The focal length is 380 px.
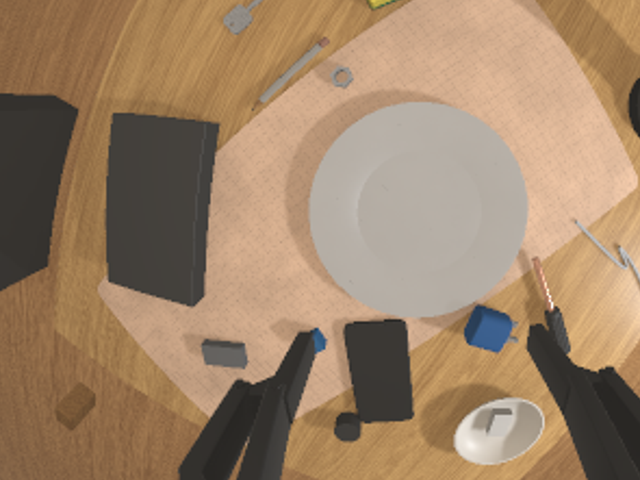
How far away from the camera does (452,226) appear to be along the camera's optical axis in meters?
0.365

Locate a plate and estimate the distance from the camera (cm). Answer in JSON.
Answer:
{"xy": [417, 209], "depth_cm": 36.6}

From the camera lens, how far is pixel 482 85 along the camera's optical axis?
32.6 centimetres

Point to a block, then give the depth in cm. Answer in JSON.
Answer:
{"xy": [224, 352], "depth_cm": 43.9}

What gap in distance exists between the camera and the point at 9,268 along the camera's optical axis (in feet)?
4.000

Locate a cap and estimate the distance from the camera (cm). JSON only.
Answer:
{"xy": [348, 426], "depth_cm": 43.2}

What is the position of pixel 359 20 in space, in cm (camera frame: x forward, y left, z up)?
(33.2, -2.9, 21.6)

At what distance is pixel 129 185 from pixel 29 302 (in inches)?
72.44

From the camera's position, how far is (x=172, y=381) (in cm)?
48.8

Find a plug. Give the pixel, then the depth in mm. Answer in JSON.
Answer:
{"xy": [489, 329], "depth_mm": 355}

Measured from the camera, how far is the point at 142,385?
0.505m

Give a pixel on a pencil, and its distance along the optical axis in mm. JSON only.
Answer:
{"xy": [291, 70], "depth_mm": 349}

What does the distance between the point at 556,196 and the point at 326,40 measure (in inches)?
11.22

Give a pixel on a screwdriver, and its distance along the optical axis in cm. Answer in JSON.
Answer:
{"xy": [552, 311], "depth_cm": 35.7}

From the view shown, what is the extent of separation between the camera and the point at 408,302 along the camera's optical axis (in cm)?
38.5

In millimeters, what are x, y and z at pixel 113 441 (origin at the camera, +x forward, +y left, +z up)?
(1757, 1232, -1101)

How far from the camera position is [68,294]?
1.596 feet

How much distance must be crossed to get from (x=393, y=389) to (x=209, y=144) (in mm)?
341

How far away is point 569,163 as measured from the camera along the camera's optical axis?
0.328 meters
